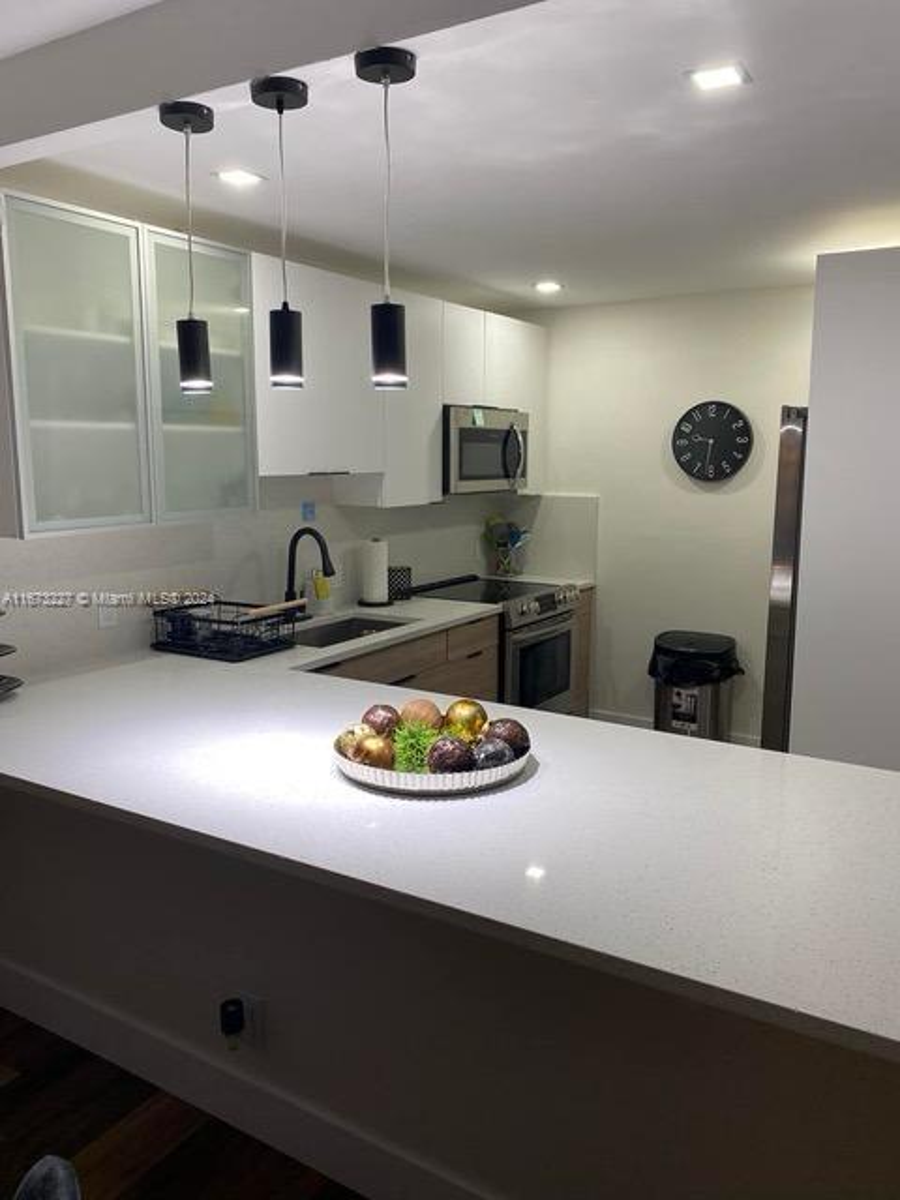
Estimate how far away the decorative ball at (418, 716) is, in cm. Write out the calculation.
Edges: (400, 709), (443, 716)
Physical size: about 9.7 cm
Size in the image = sqrt((443 - 400)^2 + (716 - 709)^2) = 44 px
Focal length: about 910 px
Distance = focal length * physical size / size in the image = 910 * 9.7 / 44 = 200.6 cm
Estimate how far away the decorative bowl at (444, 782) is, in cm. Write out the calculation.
Edges: (336, 770), (525, 772)
Physical size: about 37.3 cm
Size in the image = sqrt((525 - 336)^2 + (772 - 770)^2) = 189 px
Distance = focal length * physical size / size in the image = 910 * 37.3 / 189 = 179.6 cm
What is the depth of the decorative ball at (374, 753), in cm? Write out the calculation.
Edges: (355, 751), (393, 751)
Physical size: about 7.7 cm
Size in the image = 393 - 355 = 38 px
Distance = focal length * physical size / size in the image = 910 * 7.7 / 38 = 184.4 cm
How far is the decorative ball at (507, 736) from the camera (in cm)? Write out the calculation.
Edges: (489, 722), (529, 749)
Physical size: about 10.2 cm
Size in the image = sqrt((529 - 489)^2 + (749 - 722)^2) = 48 px
Distance = focal length * physical size / size in the image = 910 * 10.2 / 48 = 193.4 cm
